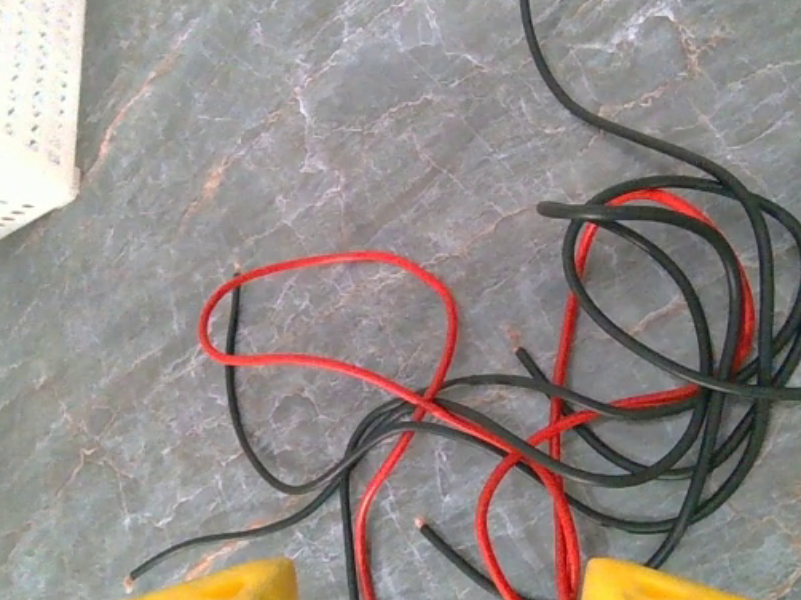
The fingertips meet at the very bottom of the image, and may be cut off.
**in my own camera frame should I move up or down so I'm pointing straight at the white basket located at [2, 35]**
up

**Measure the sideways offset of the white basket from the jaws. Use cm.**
left 22.9 cm

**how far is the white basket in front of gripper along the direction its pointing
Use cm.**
around 29.5 cm

